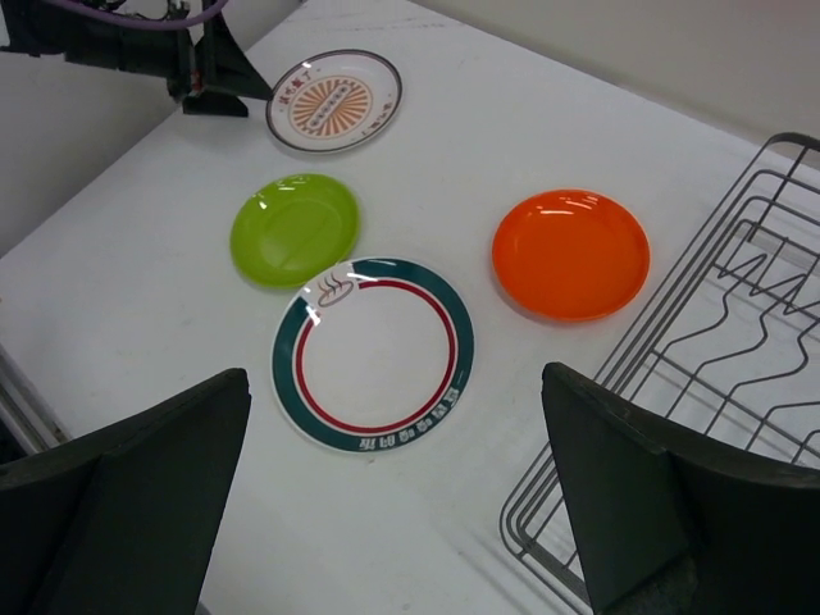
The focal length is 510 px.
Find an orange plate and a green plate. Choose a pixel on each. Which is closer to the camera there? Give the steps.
Orange plate: pixel (570, 250), depth ≈ 51.1 cm
Green plate: pixel (295, 229), depth ≈ 57.5 cm
Depths: 51.1 < 57.5
Answer: orange plate
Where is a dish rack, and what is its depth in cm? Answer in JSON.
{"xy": [719, 352], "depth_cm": 45.1}
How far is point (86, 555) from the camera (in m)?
0.075
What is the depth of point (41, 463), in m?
0.080
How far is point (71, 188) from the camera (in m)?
0.696
